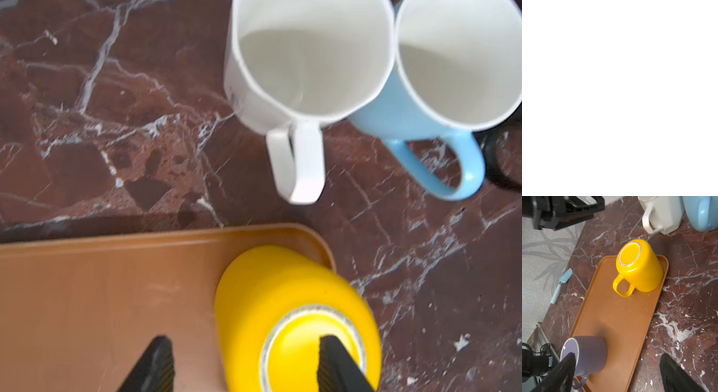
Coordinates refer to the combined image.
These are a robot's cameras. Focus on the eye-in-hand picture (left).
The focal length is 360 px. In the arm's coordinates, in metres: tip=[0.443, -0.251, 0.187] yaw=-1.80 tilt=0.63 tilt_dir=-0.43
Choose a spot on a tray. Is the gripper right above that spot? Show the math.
Tray: at (65, 334)
Spot straight below the gripper: (207, 264)
Error right in the image ~ -0.095 m
Error up in the image ~ -0.041 m
Image right, in the arm's axes = (cos(yaw), sin(yaw)) = (cos(-1.80), sin(-1.80)) = (-0.227, -0.974)
Image up, in the arm's axes = (-sin(yaw), cos(yaw)) = (0.974, -0.227)
Move = error right * image right + error up * image up = -0.095 * (-0.227, -0.974) + (-0.041) * (0.974, -0.227) = (-0.018, 0.102) m
Target = tip + move = (0.443, -0.251) + (-0.018, 0.102) = (0.425, -0.149) m
Length of the move = sqrt((-0.018)**2 + 0.102**2) = 0.104 m
Lined up (within 0.02 m)? 0.104 >= 0.02, so no
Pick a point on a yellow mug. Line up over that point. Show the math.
Yellow mug: at (289, 320)
Spot straight below the gripper: (207, 264)
Error right in the image ~ 0.033 m
Error up in the image ~ -0.012 m
Image right, in the arm's axes = (cos(yaw), sin(yaw)) = (cos(-1.80), sin(-1.80)) = (-0.227, -0.974)
Image up, in the arm's axes = (-sin(yaw), cos(yaw)) = (0.974, -0.227)
Move = error right * image right + error up * image up = 0.033 * (-0.227, -0.974) + (-0.012) * (0.974, -0.227) = (-0.019, -0.029) m
Target = tip + move = (0.443, -0.251) + (-0.019, -0.029) = (0.424, -0.280) m
Length of the move = sqrt((-0.019)**2 + (-0.029)**2) = 0.035 m
Already lined up (within 0.02 m)? 0.035 >= 0.02, so no
